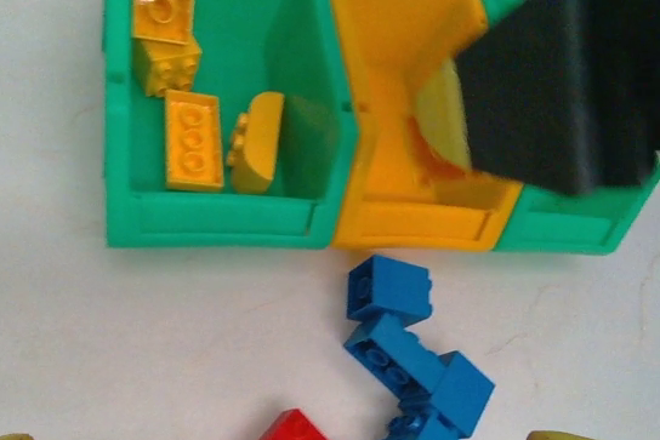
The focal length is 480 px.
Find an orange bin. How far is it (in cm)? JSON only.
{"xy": [399, 181], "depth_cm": 34.2}
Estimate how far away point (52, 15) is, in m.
0.293
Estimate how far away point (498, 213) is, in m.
0.297
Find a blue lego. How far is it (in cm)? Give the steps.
Location: (383, 284)
Edge pixels: (348, 286), (428, 294)
Size in the image = √((428 - 348)² + (294 - 286)²) = 80 px
Real size ≈ 4.7 cm
Depth = focal length · real size / size in the image = 480 · 4.7 / 80 = 28.2 cm
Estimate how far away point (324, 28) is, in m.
0.258
